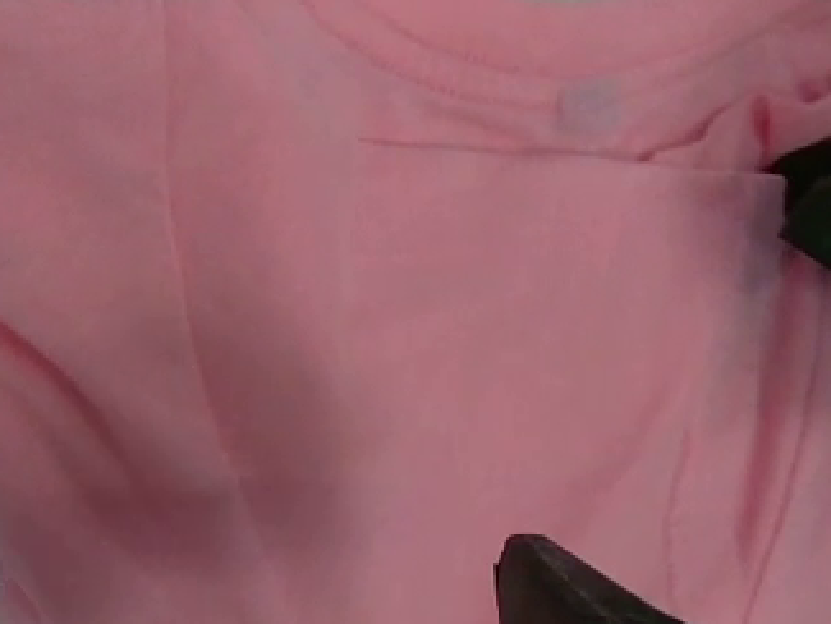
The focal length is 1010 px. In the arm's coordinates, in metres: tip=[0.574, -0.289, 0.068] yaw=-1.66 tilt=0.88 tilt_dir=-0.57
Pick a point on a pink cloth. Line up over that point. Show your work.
Pink cloth: pixel (341, 264)
Where the gripper would land: (155, 516)
Offset right in the picture ≈ 0.036 m
Offset up in the picture ≈ 0.044 m
Picture right, in the arm's axes = (cos(yaw), sin(yaw)) = (cos(-1.66), sin(-1.66)) = (-0.089, -0.996)
Picture up, in the arm's axes = (-sin(yaw), cos(yaw)) = (0.996, -0.089)
Move = offset right * picture right + offset up * picture up = 0.036 * (-0.089, -0.996) + 0.044 * (0.996, -0.089) = (0.041, -0.040) m
Goal = tip + move = (0.574, -0.289) + (0.041, -0.040) = (0.615, -0.329) m
Distance to move = sqrt(0.041^2 + (-0.040)^2) = 0.057 m
Lined up to begin with (within 0.02 m)? 0.057 >= 0.02, so no
